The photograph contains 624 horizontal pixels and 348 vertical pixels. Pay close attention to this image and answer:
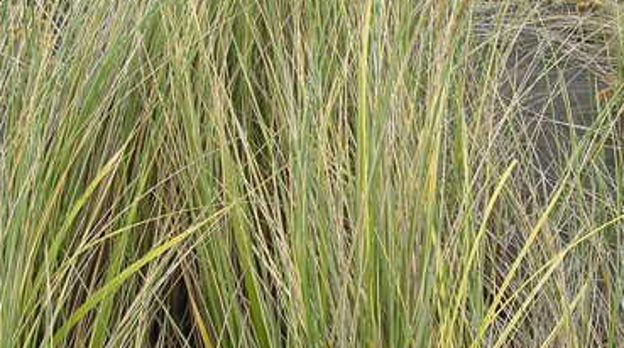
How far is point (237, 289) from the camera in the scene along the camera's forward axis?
167 centimetres

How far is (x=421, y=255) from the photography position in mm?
1621

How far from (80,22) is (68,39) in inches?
2.5

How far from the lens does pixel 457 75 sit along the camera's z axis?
2073 mm

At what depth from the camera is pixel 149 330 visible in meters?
1.78

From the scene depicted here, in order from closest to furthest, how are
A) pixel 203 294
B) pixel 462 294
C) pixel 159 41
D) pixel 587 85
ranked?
pixel 462 294 → pixel 203 294 → pixel 159 41 → pixel 587 85

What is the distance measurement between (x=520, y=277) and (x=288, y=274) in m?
0.52

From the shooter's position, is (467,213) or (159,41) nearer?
(467,213)

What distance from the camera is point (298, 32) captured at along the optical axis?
194cm

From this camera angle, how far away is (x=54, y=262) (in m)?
1.69

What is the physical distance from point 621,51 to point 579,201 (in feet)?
2.56

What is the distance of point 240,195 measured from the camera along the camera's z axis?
1.79 meters

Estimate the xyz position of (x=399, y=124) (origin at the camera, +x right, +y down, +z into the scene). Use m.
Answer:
(0.14, -0.08, 1.79)

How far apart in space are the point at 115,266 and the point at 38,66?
443 millimetres

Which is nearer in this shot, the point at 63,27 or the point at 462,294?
the point at 462,294

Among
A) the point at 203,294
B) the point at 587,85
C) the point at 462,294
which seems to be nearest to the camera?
the point at 462,294

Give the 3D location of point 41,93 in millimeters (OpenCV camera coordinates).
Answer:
(-429, -128, 1864)

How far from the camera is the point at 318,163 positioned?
1.62 m

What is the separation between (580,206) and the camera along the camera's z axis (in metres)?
2.00

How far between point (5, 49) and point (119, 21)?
0.67ft

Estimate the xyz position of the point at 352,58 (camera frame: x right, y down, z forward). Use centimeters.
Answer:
(7, -20, 198)

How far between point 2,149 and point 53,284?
9.6 inches

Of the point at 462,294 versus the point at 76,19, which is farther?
the point at 76,19
